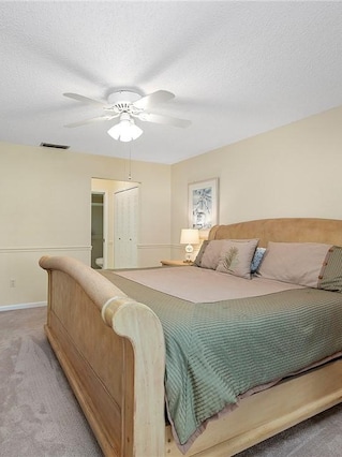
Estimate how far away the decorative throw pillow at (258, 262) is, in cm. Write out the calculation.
Edge pixels: (263, 247), (251, 273)
True size ~ 29.2 cm
Apparent size = sqrt((263 - 251)**2 + (273 - 247)**2) = 29 px
Focal length ~ 290 px
Depth = focal length * true size / apparent size = 290 * 29.2 / 29 = 292.0 cm
